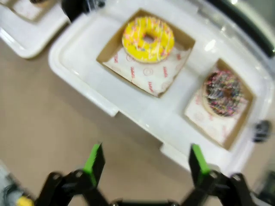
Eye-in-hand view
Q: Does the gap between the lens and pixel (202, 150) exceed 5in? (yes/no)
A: Yes
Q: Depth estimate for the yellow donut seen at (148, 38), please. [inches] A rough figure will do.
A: 11in
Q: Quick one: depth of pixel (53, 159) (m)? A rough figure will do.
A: 0.27m
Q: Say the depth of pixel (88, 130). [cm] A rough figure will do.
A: 27cm
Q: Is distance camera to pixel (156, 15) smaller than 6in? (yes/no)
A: No
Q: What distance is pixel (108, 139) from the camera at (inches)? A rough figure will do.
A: 11in
